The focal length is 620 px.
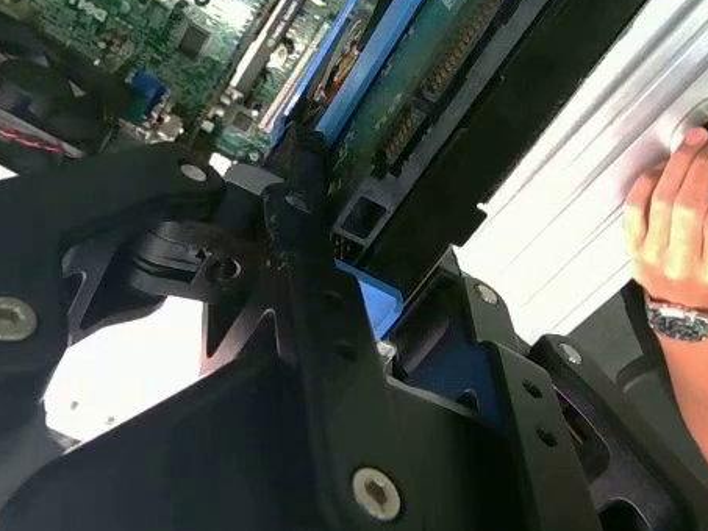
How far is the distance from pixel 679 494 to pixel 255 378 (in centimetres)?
6.4

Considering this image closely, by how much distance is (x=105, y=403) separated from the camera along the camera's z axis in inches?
24.75

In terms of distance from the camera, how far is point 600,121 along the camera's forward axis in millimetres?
456

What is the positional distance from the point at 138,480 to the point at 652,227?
46.5 cm

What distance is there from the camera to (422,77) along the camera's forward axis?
11.1 cm

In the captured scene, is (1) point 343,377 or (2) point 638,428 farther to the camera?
(2) point 638,428

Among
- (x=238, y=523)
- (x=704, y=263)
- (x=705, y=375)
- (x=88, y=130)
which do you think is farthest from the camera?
(x=705, y=375)

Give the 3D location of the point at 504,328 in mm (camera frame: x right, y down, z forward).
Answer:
(28, 12, 118)

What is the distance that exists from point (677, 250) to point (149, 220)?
0.438 metres

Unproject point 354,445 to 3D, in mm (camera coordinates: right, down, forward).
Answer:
(0, 19, 68)

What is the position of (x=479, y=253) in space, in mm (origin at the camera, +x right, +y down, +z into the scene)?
(103, -10, 523)

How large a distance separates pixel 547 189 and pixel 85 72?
34.3 centimetres

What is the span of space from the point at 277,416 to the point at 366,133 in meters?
0.069

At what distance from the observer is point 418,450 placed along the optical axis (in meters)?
0.082

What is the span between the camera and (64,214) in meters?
0.083

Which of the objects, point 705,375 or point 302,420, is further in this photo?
point 705,375

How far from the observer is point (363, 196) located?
0.119 meters

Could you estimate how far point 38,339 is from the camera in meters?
0.065

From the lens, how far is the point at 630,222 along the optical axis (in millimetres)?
475

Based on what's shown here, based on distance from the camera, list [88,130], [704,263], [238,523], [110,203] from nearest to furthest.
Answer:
[238,523] → [110,203] → [88,130] → [704,263]

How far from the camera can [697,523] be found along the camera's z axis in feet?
0.296

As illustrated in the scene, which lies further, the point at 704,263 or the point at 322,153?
the point at 704,263

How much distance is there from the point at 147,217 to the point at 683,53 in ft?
1.456
